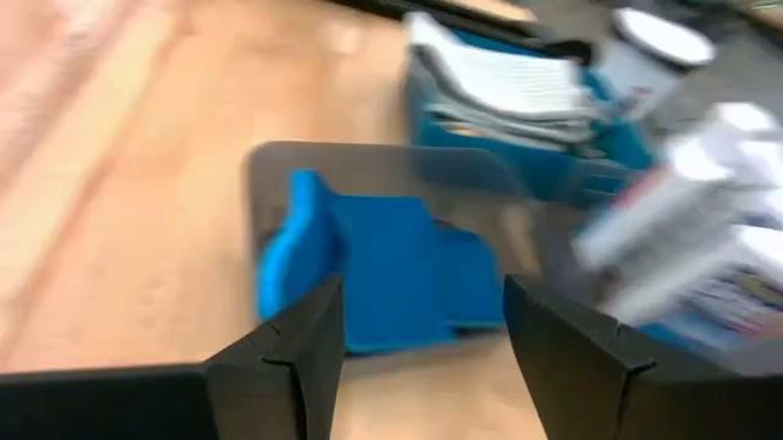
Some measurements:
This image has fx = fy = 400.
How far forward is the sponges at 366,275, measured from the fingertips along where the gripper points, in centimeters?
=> 12.0 cm
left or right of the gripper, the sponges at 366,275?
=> left
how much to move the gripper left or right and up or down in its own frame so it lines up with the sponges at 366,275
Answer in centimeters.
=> left 2.7 cm, down 5.9 cm
